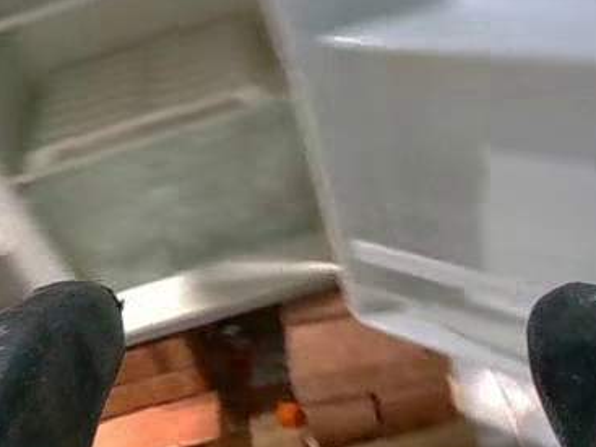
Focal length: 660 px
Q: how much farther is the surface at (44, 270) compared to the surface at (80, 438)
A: 0.780 m farther.
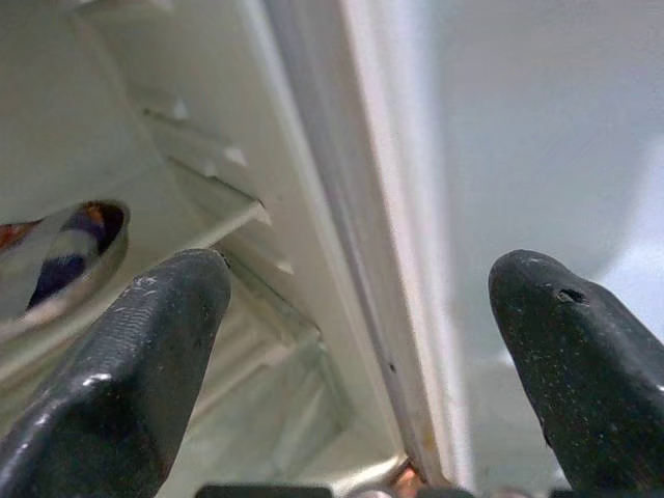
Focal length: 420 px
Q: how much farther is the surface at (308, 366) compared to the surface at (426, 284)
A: 0.316 m farther.
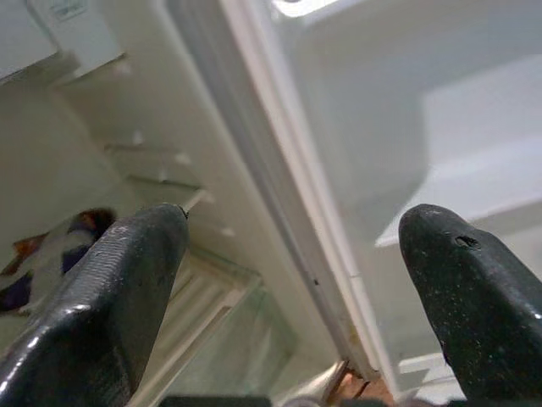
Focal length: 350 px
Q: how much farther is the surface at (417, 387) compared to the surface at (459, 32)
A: 0.212 m farther.
